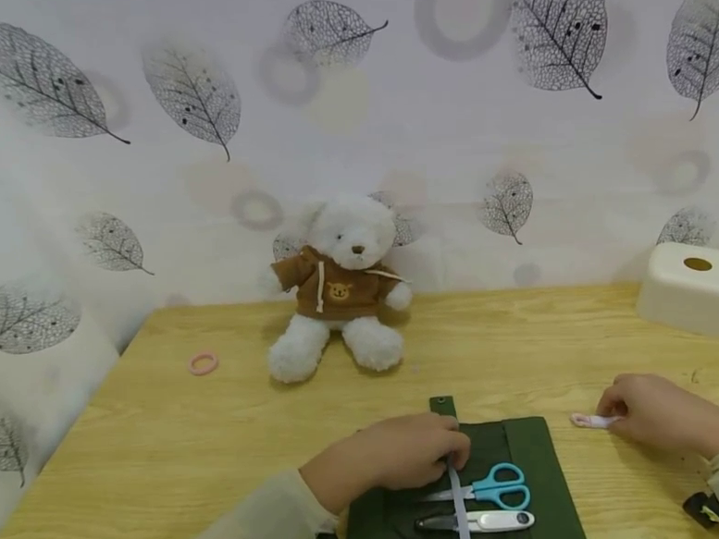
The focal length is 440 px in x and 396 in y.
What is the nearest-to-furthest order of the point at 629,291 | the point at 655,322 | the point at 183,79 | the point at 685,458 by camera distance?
the point at 685,458 < the point at 183,79 < the point at 655,322 < the point at 629,291

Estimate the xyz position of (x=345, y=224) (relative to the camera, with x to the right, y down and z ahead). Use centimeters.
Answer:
(-1.8, -6.4, 57.7)

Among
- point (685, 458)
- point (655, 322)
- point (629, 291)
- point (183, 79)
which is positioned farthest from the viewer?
point (629, 291)

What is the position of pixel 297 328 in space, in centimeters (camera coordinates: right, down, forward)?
(-8.4, 9.0, 60.4)

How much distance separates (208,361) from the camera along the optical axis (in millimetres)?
650

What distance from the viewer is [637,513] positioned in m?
0.39

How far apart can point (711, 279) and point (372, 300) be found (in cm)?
46.0

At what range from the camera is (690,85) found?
48.8 centimetres

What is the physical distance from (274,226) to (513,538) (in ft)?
1.73

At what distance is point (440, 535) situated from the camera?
0.40m

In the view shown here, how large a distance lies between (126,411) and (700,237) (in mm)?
851

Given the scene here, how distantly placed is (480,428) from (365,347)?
0.18 metres

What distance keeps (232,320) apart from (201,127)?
323mm

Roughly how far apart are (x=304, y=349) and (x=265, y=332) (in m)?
0.13

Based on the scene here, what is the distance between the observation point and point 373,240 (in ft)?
1.90

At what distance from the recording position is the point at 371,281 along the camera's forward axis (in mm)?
626

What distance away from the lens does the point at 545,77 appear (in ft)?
1.64

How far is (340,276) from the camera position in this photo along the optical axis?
607mm

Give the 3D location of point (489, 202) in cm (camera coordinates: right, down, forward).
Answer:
(18.5, -10.5, 61.6)

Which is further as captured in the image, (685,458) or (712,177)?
(712,177)

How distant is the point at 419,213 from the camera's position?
0.65m

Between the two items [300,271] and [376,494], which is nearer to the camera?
[376,494]

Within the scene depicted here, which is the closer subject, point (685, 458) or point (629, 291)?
point (685, 458)
